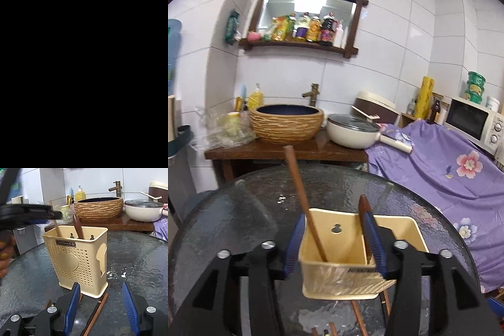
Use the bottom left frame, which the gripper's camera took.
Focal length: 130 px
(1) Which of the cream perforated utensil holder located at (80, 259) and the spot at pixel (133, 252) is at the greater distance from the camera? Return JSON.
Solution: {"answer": "spot at pixel (133, 252)"}
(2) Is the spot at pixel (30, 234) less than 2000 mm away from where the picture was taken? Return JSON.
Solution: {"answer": true}
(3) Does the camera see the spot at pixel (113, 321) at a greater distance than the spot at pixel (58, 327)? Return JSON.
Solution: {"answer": true}
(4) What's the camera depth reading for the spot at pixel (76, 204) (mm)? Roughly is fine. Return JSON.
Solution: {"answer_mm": 880}
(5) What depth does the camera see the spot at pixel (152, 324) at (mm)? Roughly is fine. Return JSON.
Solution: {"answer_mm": 58}
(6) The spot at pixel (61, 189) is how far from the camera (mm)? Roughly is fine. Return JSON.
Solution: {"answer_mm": 1146}
